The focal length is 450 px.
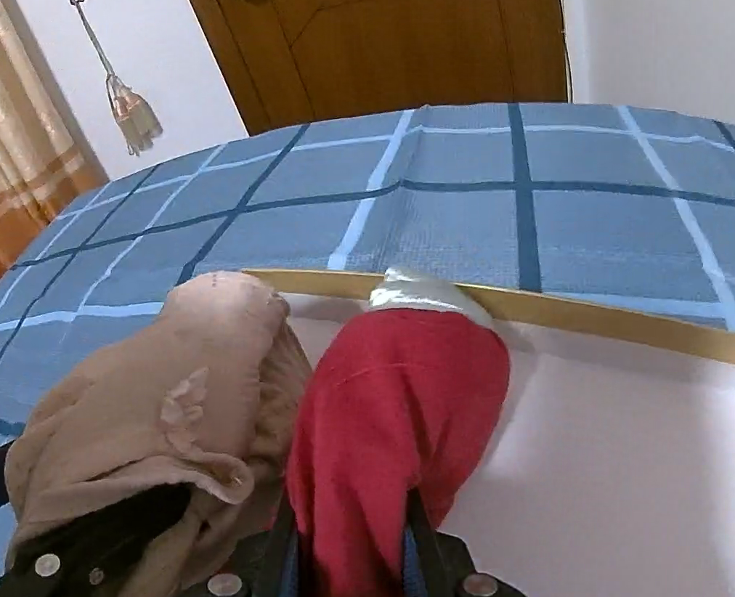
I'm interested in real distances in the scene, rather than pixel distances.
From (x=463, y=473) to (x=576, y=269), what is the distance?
5.16 inches

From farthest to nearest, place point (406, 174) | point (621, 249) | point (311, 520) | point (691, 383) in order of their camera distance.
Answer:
point (406, 174) → point (621, 249) → point (691, 383) → point (311, 520)

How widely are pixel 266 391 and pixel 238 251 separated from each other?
0.170 metres

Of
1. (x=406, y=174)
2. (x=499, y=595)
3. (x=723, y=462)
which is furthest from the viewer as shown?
(x=406, y=174)

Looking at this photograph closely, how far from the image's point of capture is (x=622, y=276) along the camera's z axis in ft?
0.639

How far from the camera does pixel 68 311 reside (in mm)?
307

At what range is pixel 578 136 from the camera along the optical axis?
312mm

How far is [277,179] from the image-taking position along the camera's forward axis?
35.8 centimetres

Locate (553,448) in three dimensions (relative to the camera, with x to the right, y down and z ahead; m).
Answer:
(0.066, 0.050, 0.140)

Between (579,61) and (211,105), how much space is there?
1011 millimetres

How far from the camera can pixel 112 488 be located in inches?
3.49

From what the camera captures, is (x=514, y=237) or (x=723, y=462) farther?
(x=514, y=237)

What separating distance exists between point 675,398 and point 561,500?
65mm

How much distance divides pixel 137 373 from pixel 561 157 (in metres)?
0.297

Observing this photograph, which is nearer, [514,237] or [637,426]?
[637,426]

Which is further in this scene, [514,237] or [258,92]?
[258,92]

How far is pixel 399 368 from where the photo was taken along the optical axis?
0.116 metres

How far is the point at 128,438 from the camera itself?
4.02 inches

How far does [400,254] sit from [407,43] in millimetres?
1011

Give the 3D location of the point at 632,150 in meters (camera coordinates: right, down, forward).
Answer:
(0.199, -0.122, 0.286)

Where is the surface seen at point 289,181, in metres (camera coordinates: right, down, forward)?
(-0.061, -0.096, 0.350)

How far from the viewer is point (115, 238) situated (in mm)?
379

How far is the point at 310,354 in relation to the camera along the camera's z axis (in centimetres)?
19.0
